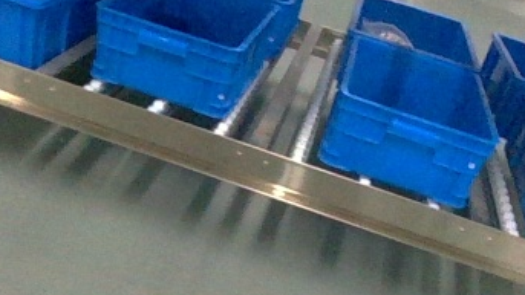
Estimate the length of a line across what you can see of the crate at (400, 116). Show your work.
True span ≈ 31.8 cm
Opposite edges: (337, 96), (494, 148)
Span in the image = √((494 - 337)² + (148 - 96)²) = 165 px
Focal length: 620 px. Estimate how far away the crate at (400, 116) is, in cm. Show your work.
Distance = focal length × true span / span in the image = 620 × 31.8 / 165 = 119.5 cm
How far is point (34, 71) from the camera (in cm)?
127.7
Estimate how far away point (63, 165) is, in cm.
165.0
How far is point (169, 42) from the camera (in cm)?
125.8
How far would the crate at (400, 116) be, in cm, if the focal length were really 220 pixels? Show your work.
Distance = focal length × true span / span in the image = 220 × 31.8 / 165 = 42.4 cm
